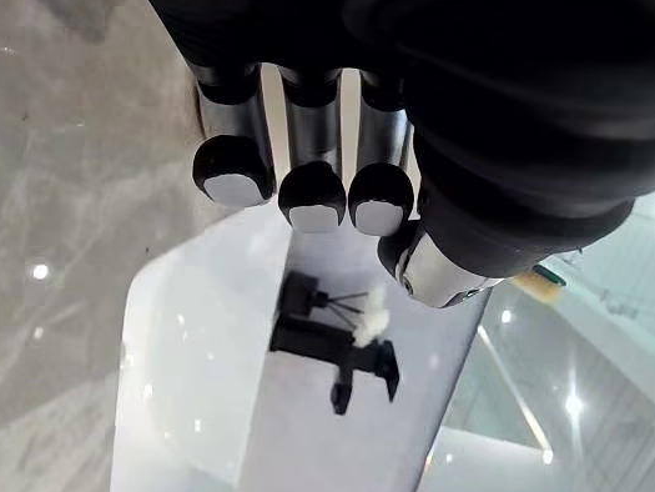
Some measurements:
Measured from the camera, is pixel column 182, row 136 farther than pixel column 13, row 113? Yes
How long would a straight line from pixel column 1, row 360 to pixel column 482, row 251 be? About 10 cm apart.
If I'm looking through this camera, how far away is pixel column 40, row 94? Approximately 8 cm.
Checking: how far is pixel column 1, row 360 from my camera right now? Approximately 8 cm.
the camera and pixel column 21, row 206 less than 10 cm apart? Yes
Tell me how far it is between pixel column 21, row 206 and pixel column 182, row 136. About 5 cm.
Find the distance between pixel column 30, row 185 and the camera. Somewhere near 8 cm.
Pixel column 482, row 251: less than 10 cm from camera? Yes
